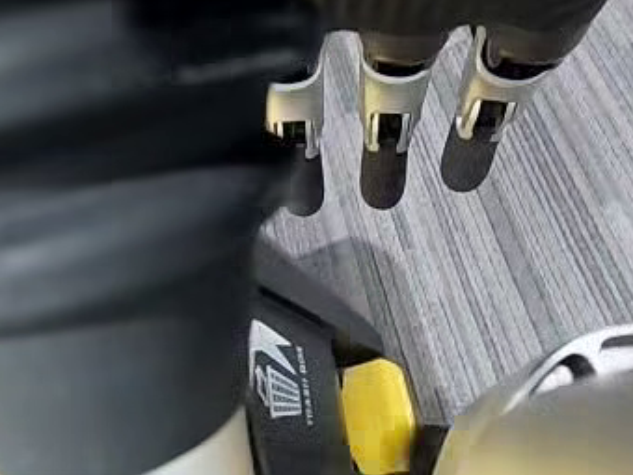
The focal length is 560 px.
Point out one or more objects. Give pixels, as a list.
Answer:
- yellow foot pedal (375, 414)

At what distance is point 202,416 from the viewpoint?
0.226 ft

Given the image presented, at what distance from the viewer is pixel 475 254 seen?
2.105ft

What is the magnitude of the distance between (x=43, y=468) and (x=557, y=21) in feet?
0.288

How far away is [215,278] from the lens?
0.202ft

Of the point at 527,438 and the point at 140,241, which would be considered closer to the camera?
the point at 140,241

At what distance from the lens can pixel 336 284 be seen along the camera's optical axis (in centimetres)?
70.7

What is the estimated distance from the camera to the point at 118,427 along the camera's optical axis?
63 millimetres

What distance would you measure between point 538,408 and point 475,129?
69 mm

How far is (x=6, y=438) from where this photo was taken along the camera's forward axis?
0.203 feet

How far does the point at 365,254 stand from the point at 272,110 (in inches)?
22.26

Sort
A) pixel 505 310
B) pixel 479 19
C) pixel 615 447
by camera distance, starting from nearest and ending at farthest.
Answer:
pixel 479 19
pixel 615 447
pixel 505 310

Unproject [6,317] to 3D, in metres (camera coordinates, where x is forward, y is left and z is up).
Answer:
(0.054, 0.029, -0.008)

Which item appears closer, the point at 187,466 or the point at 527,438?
the point at 187,466

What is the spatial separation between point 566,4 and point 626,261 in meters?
0.567

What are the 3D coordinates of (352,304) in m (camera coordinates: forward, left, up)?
(0.686, -0.044, -0.083)

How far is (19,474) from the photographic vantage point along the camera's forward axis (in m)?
0.064

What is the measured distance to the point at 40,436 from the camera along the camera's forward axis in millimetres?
62
